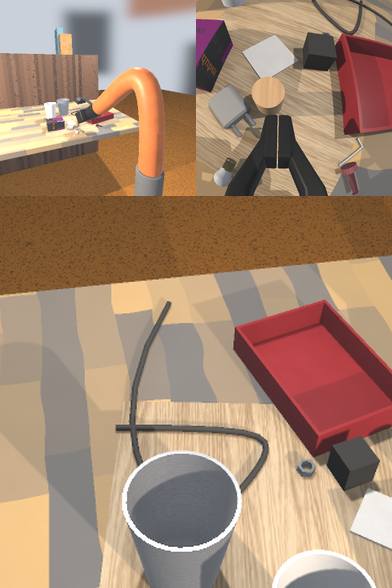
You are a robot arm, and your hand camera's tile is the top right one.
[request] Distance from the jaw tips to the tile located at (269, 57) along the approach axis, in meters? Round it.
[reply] 0.10
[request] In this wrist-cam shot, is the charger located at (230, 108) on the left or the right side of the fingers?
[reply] left
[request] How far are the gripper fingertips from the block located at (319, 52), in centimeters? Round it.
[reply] 9
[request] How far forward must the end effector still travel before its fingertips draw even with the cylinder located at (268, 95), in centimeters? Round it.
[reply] 2
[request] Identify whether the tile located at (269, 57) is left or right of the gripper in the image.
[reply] left
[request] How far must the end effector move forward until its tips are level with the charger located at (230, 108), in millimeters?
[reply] 28
